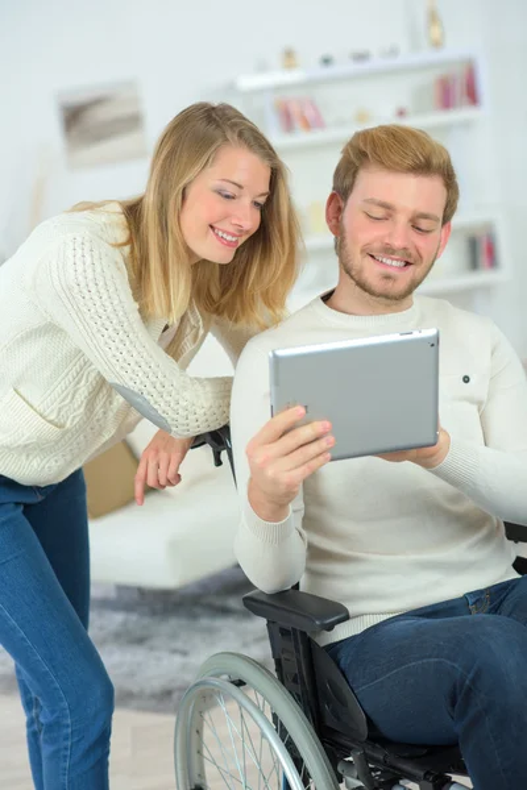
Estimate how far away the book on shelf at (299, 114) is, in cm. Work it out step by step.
Endpoints: (277, 116), (322, 116)
True span ≈ 22.2 cm
Span in the image = 322 - 277 = 45 px
Focal length ≈ 1150 px
Distance = focal length · true span / span in the image = 1150 · 22.2 / 45 = 567.3 cm
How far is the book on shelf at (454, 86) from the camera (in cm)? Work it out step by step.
Endpoints: (468, 62), (468, 106)
True span ≈ 22.6 cm
Span in the image = 106 - 62 = 44 px
Distance = focal length · true span / span in the image = 1150 · 22.6 / 44 = 590.7 cm
